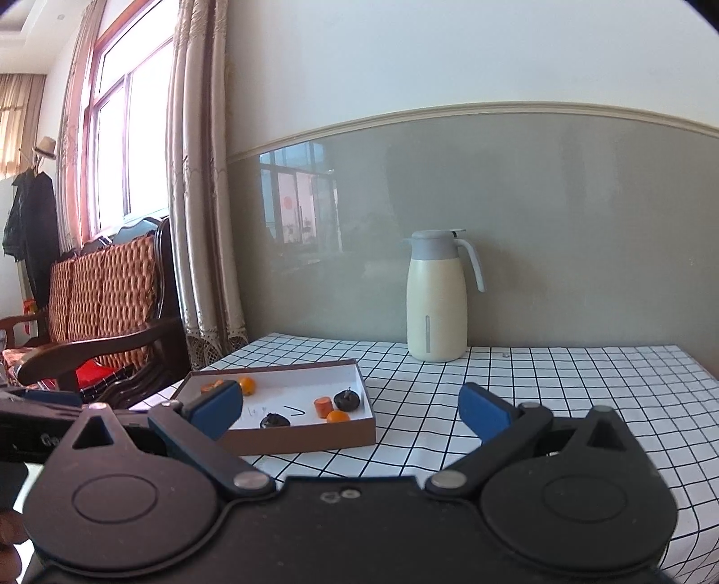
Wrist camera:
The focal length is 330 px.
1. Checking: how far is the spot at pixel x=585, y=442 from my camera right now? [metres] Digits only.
0.061
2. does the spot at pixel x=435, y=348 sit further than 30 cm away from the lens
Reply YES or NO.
YES
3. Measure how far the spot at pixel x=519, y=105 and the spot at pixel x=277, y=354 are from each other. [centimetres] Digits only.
82.3
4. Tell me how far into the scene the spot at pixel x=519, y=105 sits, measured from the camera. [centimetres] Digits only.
58.7
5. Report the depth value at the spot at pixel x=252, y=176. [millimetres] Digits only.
903
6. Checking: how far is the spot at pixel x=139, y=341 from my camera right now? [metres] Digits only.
0.821
